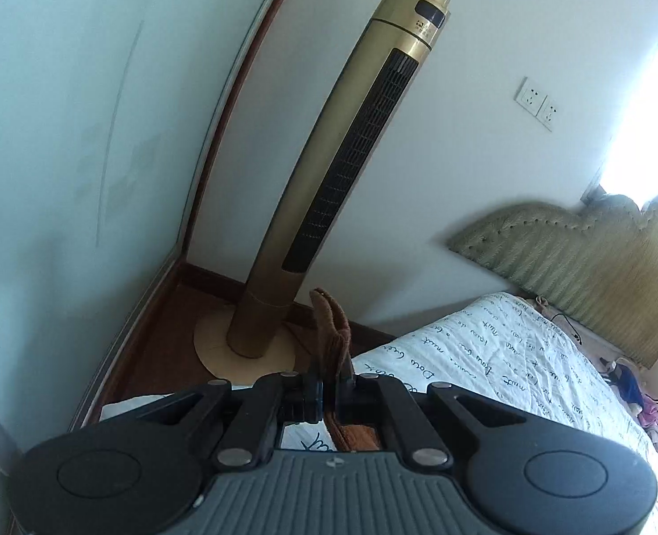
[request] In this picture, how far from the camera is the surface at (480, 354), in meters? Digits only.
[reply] 0.464
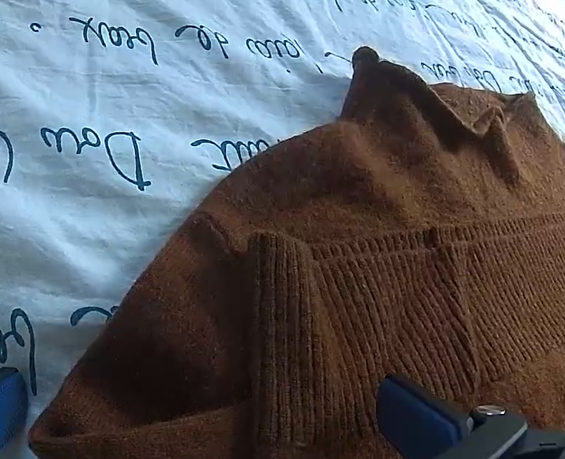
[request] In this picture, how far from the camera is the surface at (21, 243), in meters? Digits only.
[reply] 0.140
